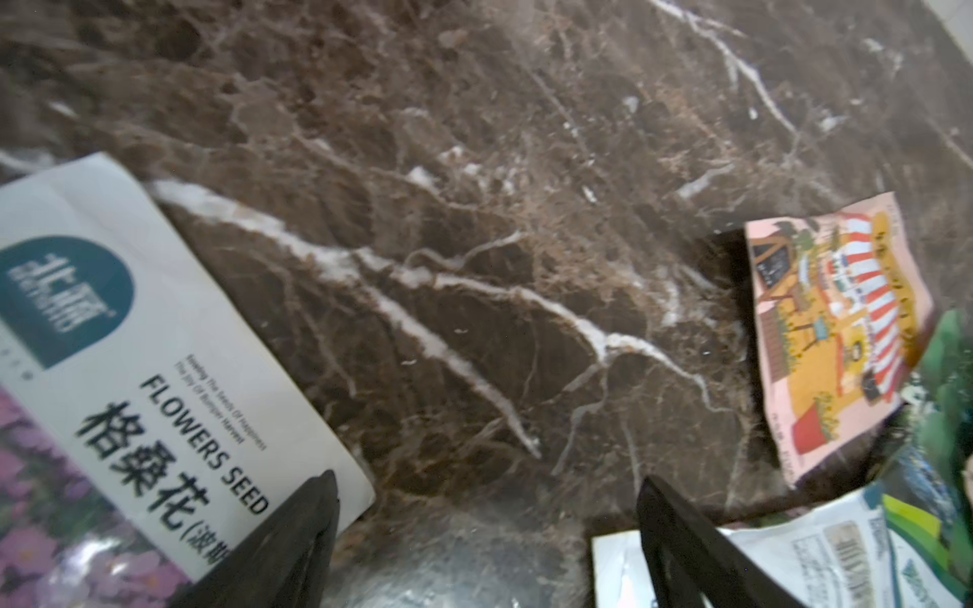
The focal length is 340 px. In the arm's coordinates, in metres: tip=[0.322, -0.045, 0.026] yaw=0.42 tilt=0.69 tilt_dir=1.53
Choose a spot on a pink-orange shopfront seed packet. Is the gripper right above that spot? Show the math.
Pink-orange shopfront seed packet: at (843, 302)
Going straight down, the gripper lands at: (464, 477)
Error right in the image ≈ 0.209 m
Error up in the image ≈ 0.061 m
Image right, in the arm's axes = (cos(yaw), sin(yaw)) = (cos(0.42), sin(0.42)) = (0.913, 0.408)
Image up, in the arm's axes = (-sin(yaw), cos(yaw)) = (-0.408, 0.913)
Move = error right · image right + error up · image up = 0.209 · (0.913, 0.408) + 0.061 · (-0.408, 0.913) = (0.166, 0.141) m
New position = tip + move = (0.322, -0.045) + (0.166, 0.141) = (0.488, 0.096) m
Length of the move = √(0.166² + 0.141²) = 0.218 m
Lined up (within 0.02 m)? 0.218 ≥ 0.02, so no
